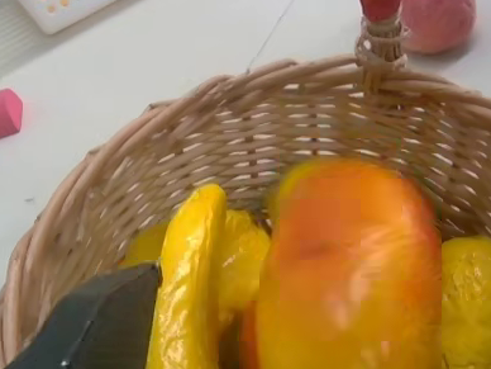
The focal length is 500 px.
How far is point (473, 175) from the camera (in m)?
0.207
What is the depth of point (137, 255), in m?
0.221
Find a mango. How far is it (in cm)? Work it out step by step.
Location: (348, 296)
Edge pixels: (256, 320), (438, 327)
Span in pixels = sqrt((438 - 256)^2 + (327 - 320)^2) = 182 px
Actual span ≈ 5.5 cm
Distance from the camera = focal length * actual span / span in pixels = 500 * 5.5 / 182 = 15.1 cm
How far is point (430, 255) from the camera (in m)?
0.155
